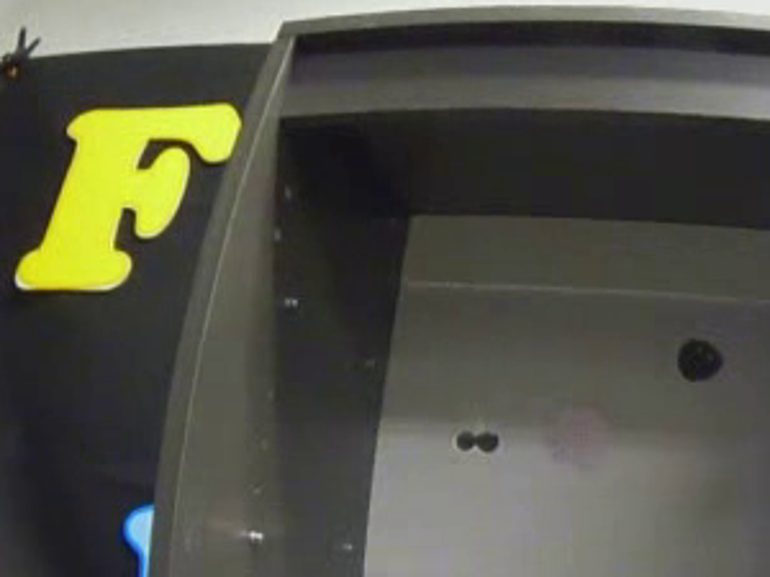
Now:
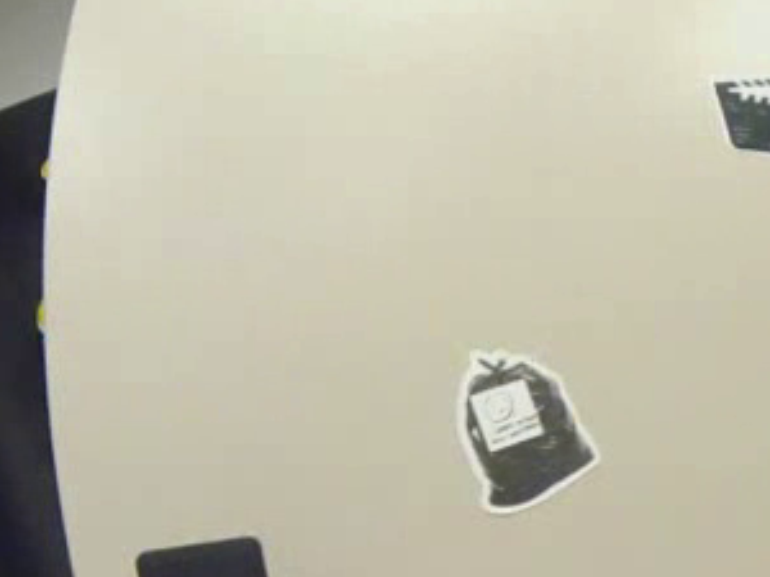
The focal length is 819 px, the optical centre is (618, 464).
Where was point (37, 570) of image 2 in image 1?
out of view
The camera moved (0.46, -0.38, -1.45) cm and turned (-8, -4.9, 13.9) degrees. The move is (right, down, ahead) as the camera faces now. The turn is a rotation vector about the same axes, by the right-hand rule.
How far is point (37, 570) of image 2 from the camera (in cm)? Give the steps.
In image 1: out of view, so can't triangulate
Estimated depth ≈ 72.3 cm
